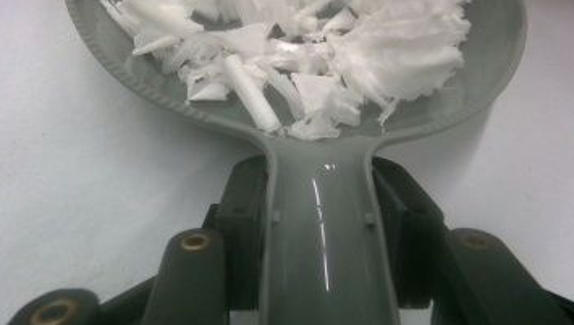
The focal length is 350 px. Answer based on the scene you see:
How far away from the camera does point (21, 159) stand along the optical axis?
0.12 meters

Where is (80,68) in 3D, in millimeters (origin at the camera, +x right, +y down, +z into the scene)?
(-83, -37, 138)

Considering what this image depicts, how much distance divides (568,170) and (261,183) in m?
0.13

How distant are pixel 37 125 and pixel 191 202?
0.211 feet

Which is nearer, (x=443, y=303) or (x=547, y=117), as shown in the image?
(x=443, y=303)

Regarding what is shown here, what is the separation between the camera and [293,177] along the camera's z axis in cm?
9.4

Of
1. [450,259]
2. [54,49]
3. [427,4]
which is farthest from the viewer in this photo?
[427,4]

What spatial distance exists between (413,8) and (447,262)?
0.14 meters

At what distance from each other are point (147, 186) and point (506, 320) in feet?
0.35

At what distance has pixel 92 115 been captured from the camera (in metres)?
0.13

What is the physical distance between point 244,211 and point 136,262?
0.05 m

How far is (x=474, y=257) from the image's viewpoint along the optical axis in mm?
64

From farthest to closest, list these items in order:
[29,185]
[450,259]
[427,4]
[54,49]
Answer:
[427,4], [54,49], [29,185], [450,259]

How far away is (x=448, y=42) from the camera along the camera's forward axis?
0.15 m

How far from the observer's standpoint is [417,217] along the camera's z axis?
0.07 m

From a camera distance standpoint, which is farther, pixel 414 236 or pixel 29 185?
pixel 29 185

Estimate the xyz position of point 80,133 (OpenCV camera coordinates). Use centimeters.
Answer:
(-7.5, -1.1, 12.5)

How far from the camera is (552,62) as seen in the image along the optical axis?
0.578ft

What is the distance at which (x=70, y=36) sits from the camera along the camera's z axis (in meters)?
0.14

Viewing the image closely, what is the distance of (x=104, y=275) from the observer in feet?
0.34

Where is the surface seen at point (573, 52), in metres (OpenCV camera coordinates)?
(0.148, -0.057, 0.182)

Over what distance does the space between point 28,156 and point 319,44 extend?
122 millimetres

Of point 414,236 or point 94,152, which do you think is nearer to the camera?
point 414,236
